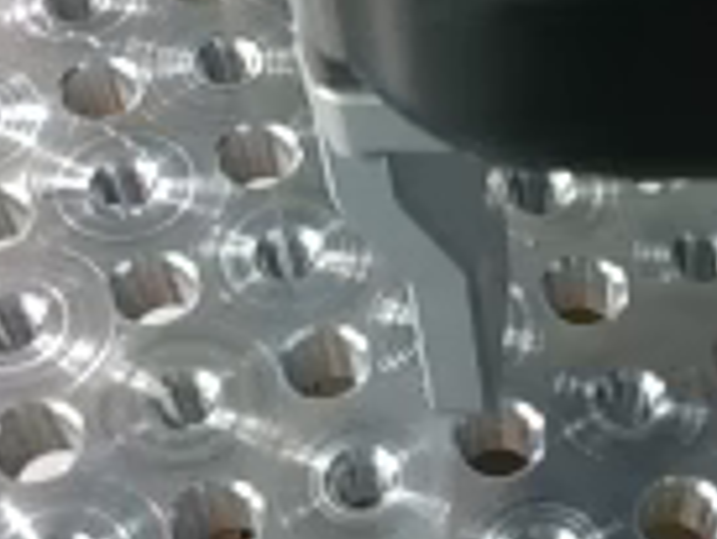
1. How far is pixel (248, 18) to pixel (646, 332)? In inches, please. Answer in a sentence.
The distance from pixel (248, 18) to pixel (646, 332) is 2.5 in.
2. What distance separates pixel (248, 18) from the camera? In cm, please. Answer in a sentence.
The camera sees pixel (248, 18) at a depth of 19.4 cm.
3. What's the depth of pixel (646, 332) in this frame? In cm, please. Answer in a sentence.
The distance between the lens and pixel (646, 332) is 16.6 cm.
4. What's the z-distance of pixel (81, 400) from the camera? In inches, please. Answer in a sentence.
The distance from the camera to pixel (81, 400) is 6.6 in.
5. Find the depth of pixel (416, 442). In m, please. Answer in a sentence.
The camera is separated from pixel (416, 442) by 0.161 m.
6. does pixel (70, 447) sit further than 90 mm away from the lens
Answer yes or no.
yes
